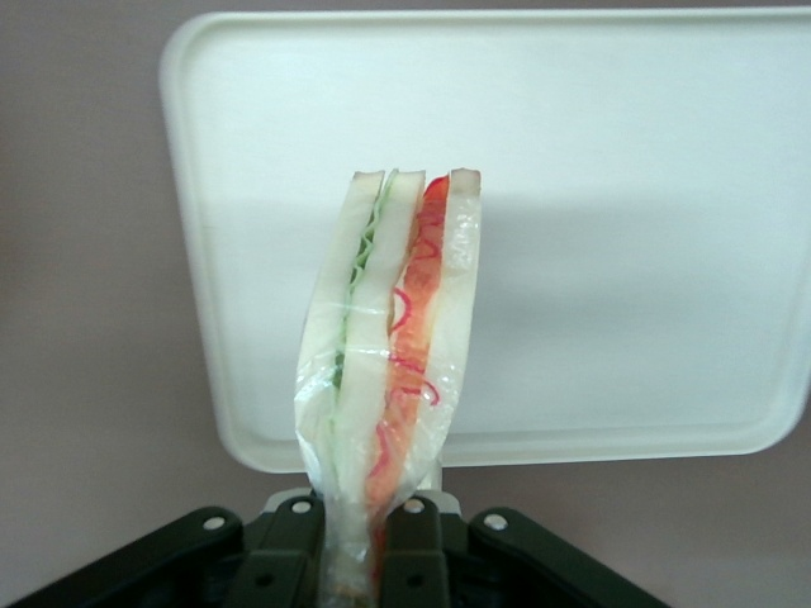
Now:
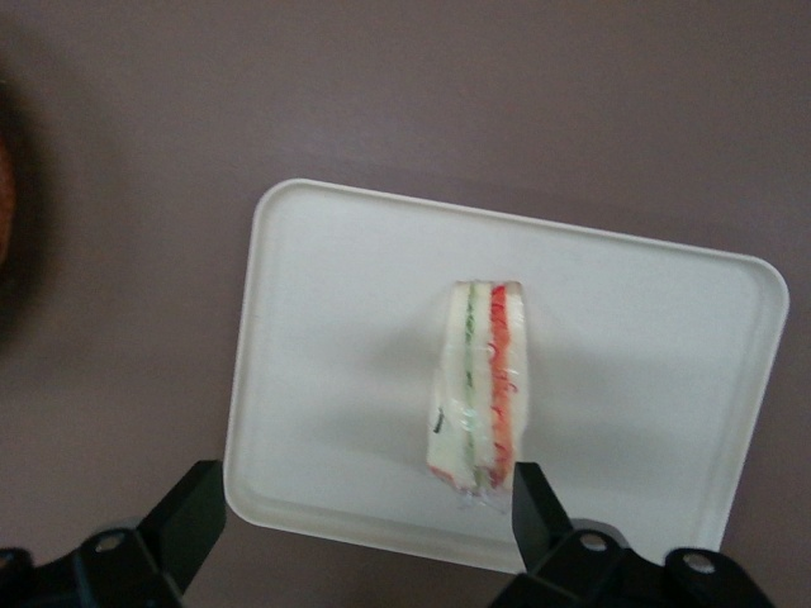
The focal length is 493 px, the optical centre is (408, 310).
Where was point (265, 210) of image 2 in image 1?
[182, 76]
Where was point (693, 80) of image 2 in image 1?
out of view
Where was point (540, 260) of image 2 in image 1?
[567, 73]
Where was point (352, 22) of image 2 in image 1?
out of view
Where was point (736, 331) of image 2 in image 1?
out of view
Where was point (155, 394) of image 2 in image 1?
[110, 353]
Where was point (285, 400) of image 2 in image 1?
[275, 325]
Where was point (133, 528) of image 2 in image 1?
on the gripper
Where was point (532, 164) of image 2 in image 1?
out of view
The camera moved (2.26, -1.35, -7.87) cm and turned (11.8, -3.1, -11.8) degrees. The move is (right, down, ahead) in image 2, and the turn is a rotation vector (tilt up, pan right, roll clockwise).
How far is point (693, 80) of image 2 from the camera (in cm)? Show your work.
In image 1: out of view, so can't triangulate
Depth by eye ~ 32.8 cm
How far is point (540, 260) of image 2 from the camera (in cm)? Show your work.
In image 1: (567, 73)
Lens distortion: small
Corrected for the turn = (567, 73) rotated by (-11.8, 3.1, 11.8) degrees = (619, 221)
Parallax in x = 619 - 540 = 79 px
Pixels from centre = 619 - 408 = 211 px
Depth = (focal length * move right - pixels from centre * move ahead) / parallax = (493 * 2.26 - 211 * (-7.87)) / 79 = (1114.18 - (-1660.57)) / 79 = 2774.75 / 79 = 35.1 cm
